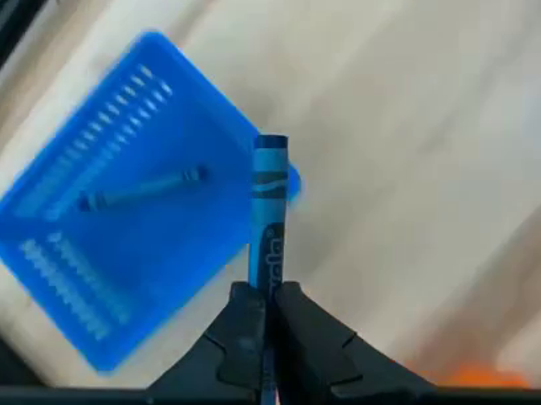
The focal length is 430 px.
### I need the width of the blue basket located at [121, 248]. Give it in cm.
Around 15.3 cm across.

